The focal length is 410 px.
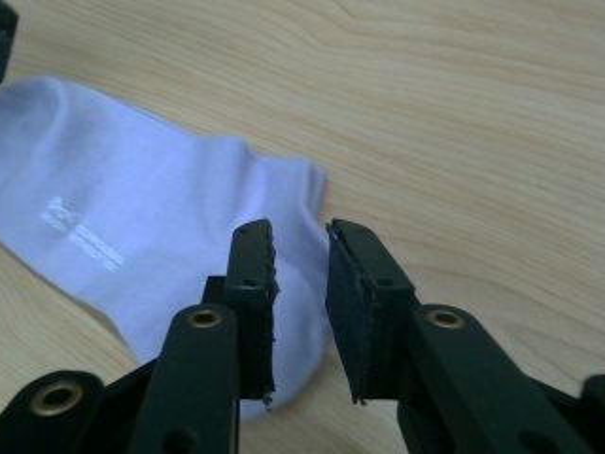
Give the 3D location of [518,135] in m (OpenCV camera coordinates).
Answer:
(0.086, -0.037, 0.172)

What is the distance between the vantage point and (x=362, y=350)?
7.7 cm

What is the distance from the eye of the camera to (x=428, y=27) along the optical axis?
8.21 inches

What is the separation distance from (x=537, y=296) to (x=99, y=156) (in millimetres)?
175

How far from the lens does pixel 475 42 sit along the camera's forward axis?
200 millimetres

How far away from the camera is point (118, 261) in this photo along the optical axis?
148mm

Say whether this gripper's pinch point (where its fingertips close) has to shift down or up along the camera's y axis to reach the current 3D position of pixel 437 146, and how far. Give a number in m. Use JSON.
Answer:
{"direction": "up", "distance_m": 0.039}

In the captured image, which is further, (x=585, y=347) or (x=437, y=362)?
(x=585, y=347)

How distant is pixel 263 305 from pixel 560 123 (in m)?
0.16

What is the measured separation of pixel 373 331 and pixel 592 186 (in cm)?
12.9

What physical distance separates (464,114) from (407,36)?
0.181 feet

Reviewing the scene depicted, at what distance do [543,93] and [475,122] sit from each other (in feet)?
0.11

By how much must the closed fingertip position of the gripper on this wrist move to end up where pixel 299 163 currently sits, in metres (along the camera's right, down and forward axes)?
(0.000, -0.031, 0.051)

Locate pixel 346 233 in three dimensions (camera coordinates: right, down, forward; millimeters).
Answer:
(10, 2, 95)

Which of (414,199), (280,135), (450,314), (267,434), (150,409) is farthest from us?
(280,135)

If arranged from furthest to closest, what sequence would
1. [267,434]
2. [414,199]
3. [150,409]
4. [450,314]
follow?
[414,199], [267,434], [450,314], [150,409]

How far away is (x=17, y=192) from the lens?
0.16m

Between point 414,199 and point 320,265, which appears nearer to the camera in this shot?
point 320,265

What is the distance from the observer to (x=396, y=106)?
184 millimetres

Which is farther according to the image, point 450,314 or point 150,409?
point 450,314

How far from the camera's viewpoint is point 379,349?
76mm

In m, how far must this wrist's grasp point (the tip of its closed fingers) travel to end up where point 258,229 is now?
0.02

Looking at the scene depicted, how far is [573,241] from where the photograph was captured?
0.488 ft

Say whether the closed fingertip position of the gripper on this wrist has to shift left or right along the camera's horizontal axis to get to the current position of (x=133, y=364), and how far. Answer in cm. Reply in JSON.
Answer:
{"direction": "left", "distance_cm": 5.4}

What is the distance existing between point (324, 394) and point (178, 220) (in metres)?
0.08

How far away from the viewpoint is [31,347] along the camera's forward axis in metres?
0.14

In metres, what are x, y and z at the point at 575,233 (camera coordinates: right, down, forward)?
(0.094, 0.002, 0.150)
